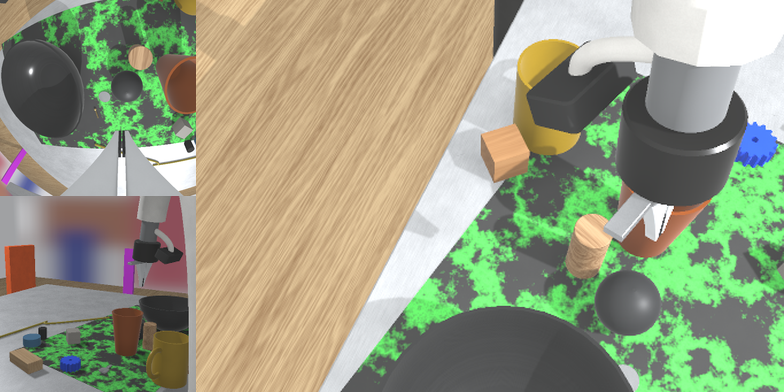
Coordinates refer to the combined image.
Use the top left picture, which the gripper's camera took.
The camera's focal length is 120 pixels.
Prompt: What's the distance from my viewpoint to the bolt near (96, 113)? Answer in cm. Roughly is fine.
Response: 29 centimeters

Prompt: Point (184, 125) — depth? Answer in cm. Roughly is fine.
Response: 22 centimeters

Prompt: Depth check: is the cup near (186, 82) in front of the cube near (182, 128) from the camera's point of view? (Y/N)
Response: Y

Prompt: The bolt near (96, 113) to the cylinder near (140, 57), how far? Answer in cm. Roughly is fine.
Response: 17 centimeters

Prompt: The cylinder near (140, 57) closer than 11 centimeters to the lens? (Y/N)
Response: N

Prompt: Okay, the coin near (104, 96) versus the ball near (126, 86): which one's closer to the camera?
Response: The ball

